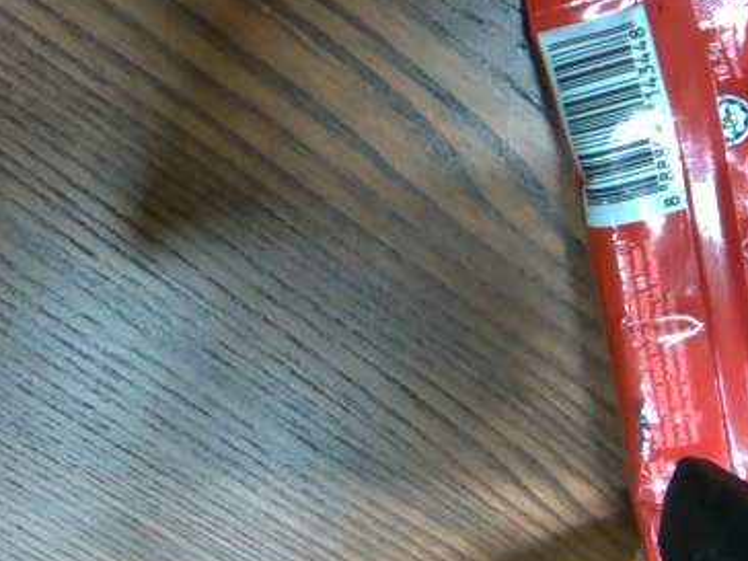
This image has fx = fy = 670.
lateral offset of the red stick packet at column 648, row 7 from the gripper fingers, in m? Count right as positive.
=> 0.054
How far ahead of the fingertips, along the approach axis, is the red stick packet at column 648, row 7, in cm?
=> 3.7
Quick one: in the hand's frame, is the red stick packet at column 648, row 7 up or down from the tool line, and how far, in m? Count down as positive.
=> -0.063
